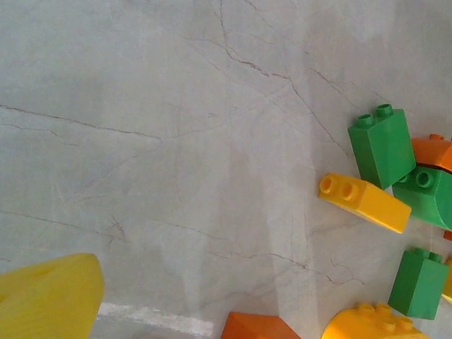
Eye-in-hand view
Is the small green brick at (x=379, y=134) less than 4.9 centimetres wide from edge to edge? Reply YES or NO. YES.
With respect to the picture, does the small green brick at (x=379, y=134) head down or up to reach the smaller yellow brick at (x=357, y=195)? Down.
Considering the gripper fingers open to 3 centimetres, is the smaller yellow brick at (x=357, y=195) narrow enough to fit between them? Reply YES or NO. YES.
